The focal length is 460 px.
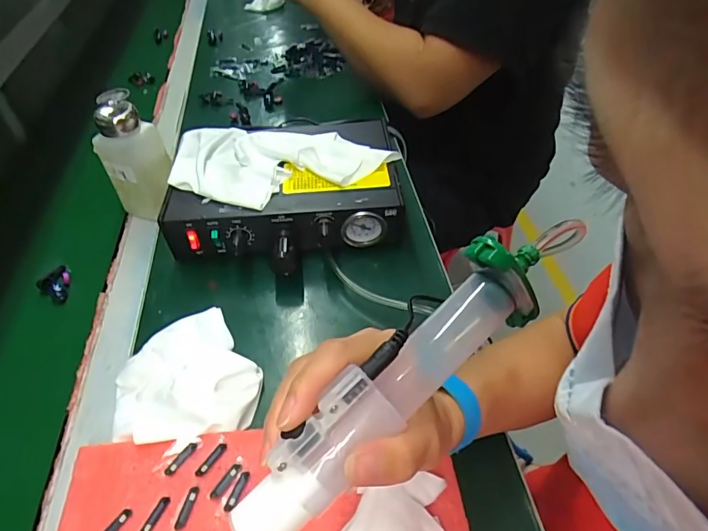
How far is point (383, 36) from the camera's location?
573 mm

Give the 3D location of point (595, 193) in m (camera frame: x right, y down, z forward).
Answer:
(0.492, -0.148, 0.954)

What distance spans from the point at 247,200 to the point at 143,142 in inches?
5.16

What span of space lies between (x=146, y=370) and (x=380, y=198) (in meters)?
0.254

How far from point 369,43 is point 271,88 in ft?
0.565

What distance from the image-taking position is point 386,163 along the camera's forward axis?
18.42 inches

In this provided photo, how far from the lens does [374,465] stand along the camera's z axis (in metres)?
0.181

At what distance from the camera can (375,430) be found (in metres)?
0.195

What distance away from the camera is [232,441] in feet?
1.097

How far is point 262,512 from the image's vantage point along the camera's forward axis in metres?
0.186

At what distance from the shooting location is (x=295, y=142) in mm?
471

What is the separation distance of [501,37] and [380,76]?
16.3 cm

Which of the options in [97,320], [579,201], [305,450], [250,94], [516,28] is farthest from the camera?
[579,201]

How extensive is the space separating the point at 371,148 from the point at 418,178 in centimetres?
34.3

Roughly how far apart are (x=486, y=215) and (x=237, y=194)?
60.6 centimetres

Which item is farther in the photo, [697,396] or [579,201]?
[579,201]

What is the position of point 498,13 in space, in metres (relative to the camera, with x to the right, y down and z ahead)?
(0.176, -0.309, 0.558)

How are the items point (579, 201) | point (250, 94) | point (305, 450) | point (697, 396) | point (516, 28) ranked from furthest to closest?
point (579, 201)
point (250, 94)
point (516, 28)
point (305, 450)
point (697, 396)

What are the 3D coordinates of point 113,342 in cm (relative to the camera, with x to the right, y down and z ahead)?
(-21.7, 6.9, 40.5)

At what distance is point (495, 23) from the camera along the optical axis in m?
0.570

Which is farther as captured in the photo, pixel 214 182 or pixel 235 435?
pixel 214 182

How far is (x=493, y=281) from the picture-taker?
21.4 cm
